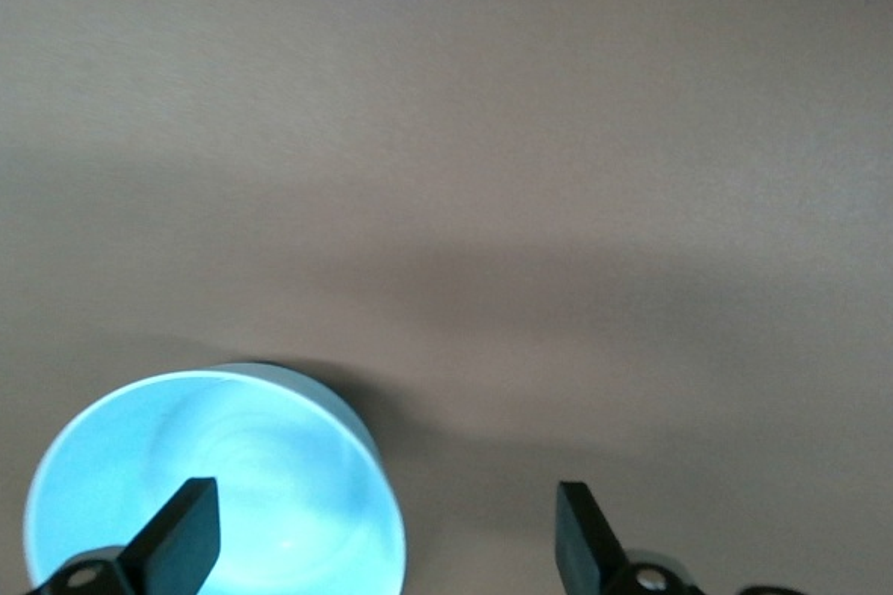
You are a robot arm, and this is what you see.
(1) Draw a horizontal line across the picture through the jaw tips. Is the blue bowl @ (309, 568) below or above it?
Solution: The blue bowl @ (309, 568) appears below the jaw tips in the picture.
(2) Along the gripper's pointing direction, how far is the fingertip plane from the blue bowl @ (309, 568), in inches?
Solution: Something like 2.2 inches.
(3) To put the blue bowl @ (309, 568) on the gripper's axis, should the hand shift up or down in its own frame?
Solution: In the gripper's frame, pointing straight at the blue bowl @ (309, 568) requires the gripper to move down.
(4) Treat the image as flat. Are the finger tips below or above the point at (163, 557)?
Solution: The finger tips appear above the point at (163, 557) in the image.
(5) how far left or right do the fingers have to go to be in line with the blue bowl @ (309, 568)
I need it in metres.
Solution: 0.036 metres left to line up with the blue bowl @ (309, 568).
